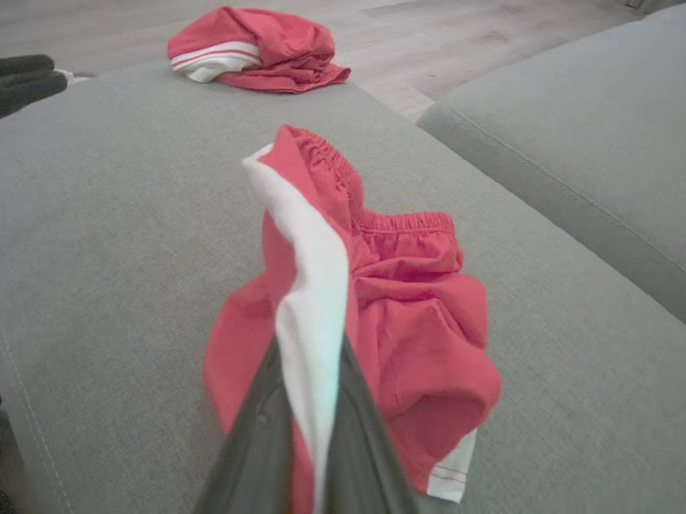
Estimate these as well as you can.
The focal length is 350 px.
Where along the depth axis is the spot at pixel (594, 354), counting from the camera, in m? 0.285
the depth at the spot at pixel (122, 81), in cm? 42.7
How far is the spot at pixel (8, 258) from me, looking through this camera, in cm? 26.1
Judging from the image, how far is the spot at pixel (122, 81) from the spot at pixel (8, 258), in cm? 27.7
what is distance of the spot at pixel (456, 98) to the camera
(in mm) 608
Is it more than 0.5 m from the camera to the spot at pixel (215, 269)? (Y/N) N
